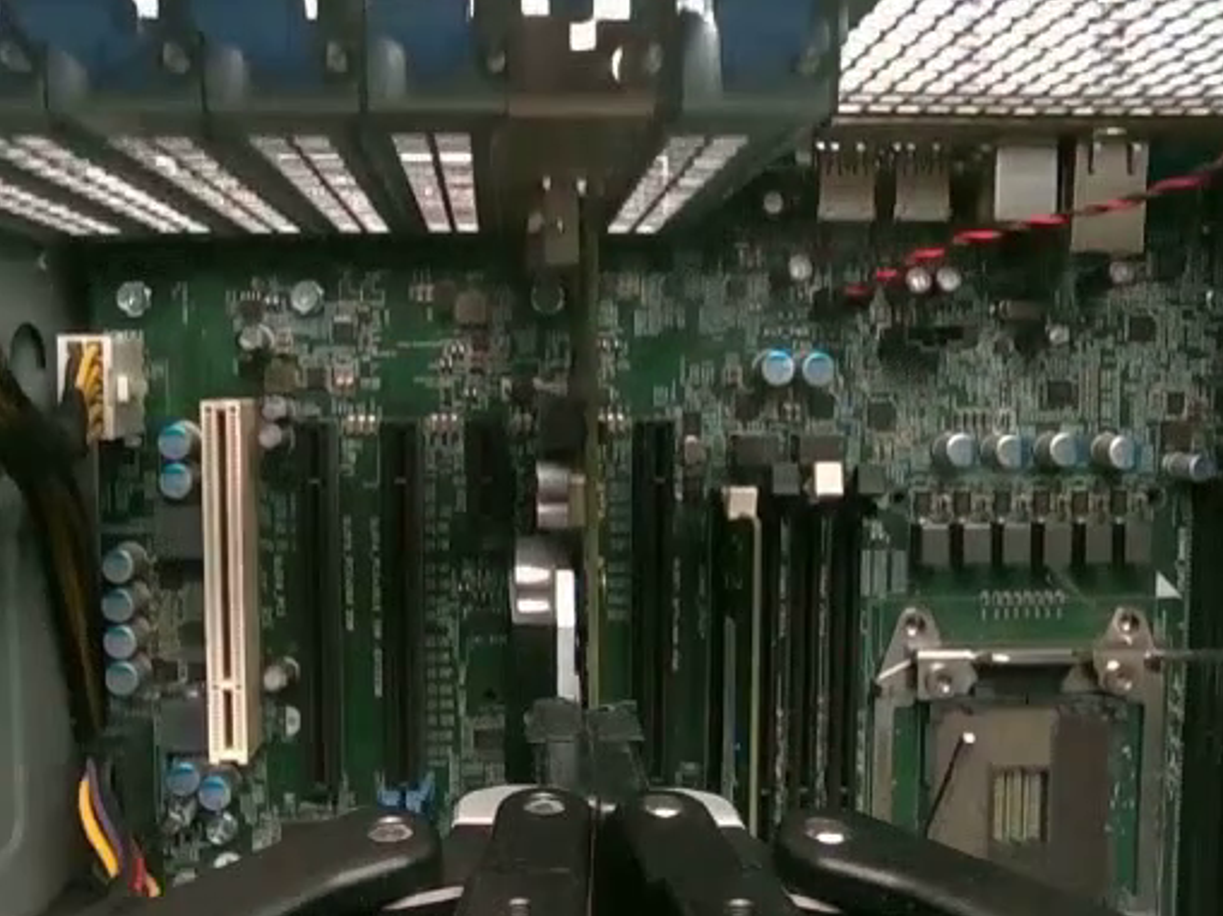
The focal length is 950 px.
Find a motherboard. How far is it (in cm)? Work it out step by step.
Position in the image: (880, 508)
Edge pixels: (102, 509), (1185, 552)
Size in pixels = √((1185 − 102)² + (552 − 509)²) = 1084 px
Physical size ≈ 27.4 cm
Depth = focal length × physical size ÷ size in pixels = 950 × 27.4 ÷ 1084 = 24.0 cm
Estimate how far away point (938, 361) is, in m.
0.236
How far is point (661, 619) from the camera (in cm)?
23.4
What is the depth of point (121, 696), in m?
0.228
